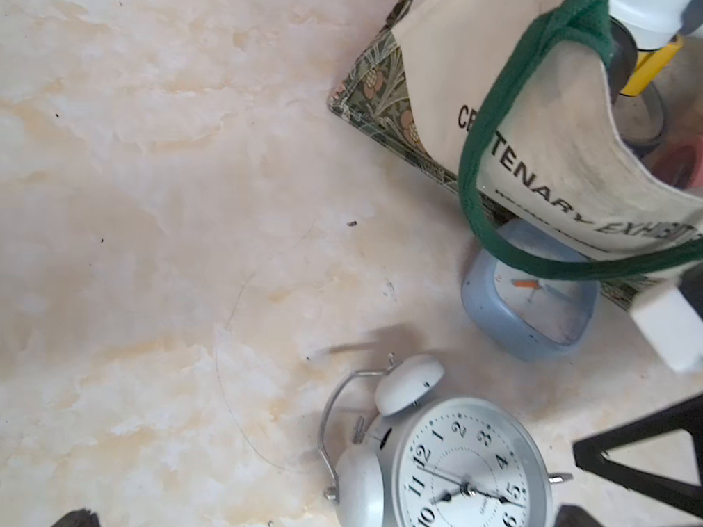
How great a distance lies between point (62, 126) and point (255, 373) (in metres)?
0.21

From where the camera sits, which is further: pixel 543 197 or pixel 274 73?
pixel 274 73

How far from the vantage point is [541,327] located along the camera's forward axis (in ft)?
1.18

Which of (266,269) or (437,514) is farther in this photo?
(266,269)

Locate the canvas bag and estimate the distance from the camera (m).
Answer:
[505,32], 0.261 m

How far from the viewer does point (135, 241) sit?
0.31 metres

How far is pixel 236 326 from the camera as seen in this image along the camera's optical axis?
0.31m

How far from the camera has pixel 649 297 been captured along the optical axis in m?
0.20

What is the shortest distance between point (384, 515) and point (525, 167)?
0.20m

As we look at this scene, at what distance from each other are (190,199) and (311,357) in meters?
0.14

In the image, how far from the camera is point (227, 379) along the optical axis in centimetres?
29.9

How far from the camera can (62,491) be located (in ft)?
0.81

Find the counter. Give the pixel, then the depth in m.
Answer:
(78, 220), 0.303 m

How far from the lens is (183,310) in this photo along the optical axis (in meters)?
0.30

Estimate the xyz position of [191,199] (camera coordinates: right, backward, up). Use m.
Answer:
(-0.118, -0.334, 0.044)

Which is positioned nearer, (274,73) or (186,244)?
(186,244)

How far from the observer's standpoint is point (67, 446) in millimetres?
256

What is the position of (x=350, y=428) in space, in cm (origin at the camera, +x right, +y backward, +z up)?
(-0.1, -31.5, -10.5)

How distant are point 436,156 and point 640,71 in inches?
6.69
